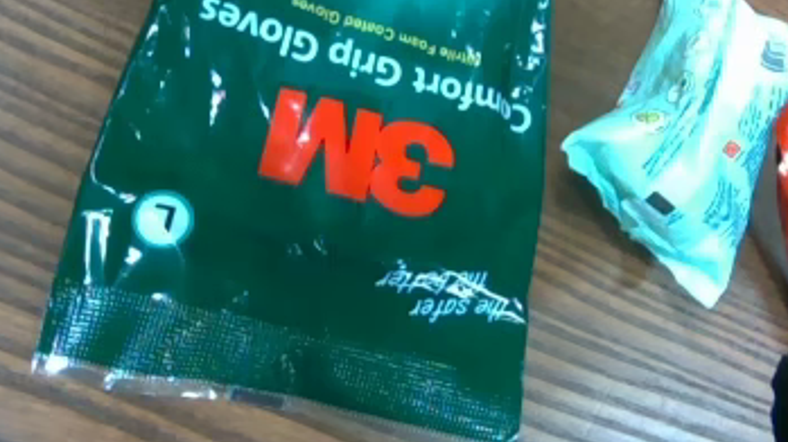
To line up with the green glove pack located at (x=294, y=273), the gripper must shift left.
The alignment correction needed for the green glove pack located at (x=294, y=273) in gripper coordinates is 28 mm to the left and 58 mm down.
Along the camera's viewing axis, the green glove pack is 210 mm out.
